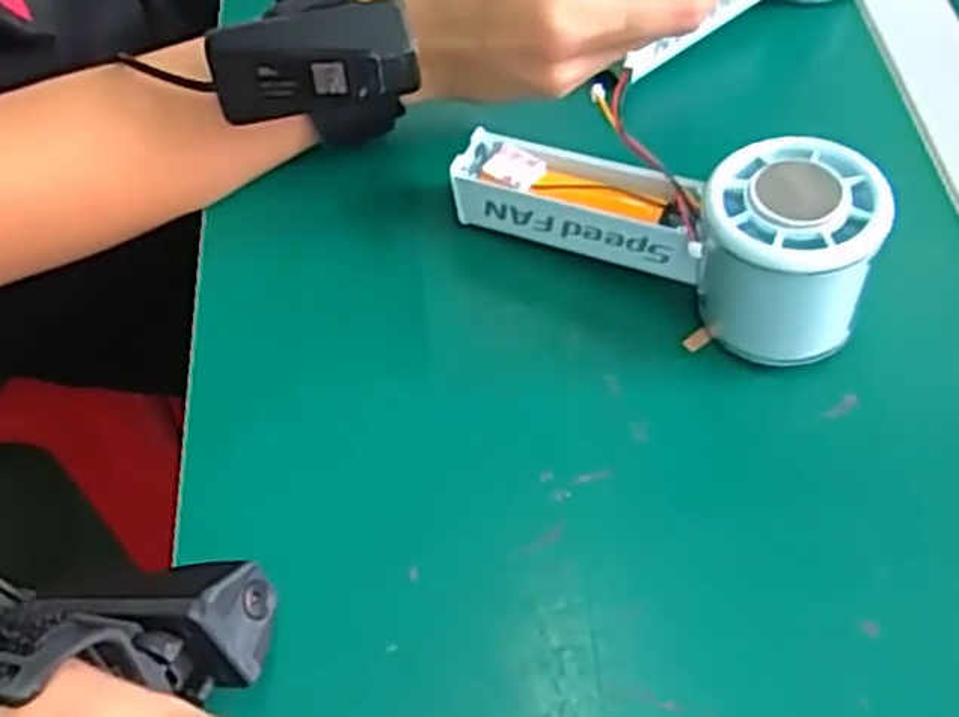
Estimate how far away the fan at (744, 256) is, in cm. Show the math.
Edge pixels: (476, 128), (865, 284)
Actual span ≈ 14.9 cm
Span in pixels = sqrt((865 - 476)^2 + (284 - 128)^2) = 419 px
Focal length ≈ 990 px
Depth = focal length * actual span / span in pixels = 990 * 14.9 / 419 = 35.2 cm
